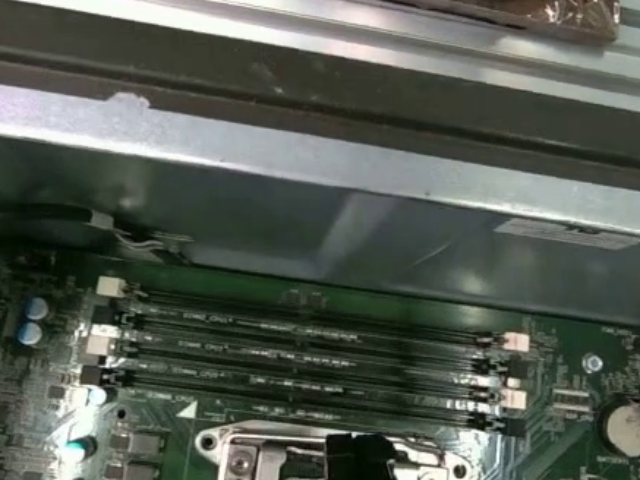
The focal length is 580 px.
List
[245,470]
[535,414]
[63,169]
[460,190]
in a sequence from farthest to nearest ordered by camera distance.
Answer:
[535,414], [245,470], [63,169], [460,190]

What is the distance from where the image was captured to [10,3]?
7.7cm

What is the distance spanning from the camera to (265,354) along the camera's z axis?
0.217 metres

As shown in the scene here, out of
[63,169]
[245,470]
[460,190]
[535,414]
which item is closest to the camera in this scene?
[460,190]

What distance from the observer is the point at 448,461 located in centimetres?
21.7

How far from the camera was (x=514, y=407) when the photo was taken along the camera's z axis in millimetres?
209

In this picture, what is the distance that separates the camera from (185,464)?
207 millimetres

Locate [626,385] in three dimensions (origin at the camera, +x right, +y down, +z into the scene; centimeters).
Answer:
(12.3, 5.9, 23.3)

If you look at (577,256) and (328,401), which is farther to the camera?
(328,401)

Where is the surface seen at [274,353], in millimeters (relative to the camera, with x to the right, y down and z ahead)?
(-17, 42, 217)

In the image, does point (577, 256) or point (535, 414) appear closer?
point (577, 256)

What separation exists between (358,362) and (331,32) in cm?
15.5

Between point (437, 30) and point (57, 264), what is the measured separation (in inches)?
7.94

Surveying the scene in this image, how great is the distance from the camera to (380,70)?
8.0cm

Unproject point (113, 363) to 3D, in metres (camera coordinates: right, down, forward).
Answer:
(-0.071, 0.043, 0.200)

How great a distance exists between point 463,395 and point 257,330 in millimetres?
82

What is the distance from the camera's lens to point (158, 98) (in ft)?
0.254

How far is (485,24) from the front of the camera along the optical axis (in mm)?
285

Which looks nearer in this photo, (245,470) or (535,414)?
(245,470)

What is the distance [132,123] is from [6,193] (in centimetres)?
10.0

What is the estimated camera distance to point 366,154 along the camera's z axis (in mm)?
79
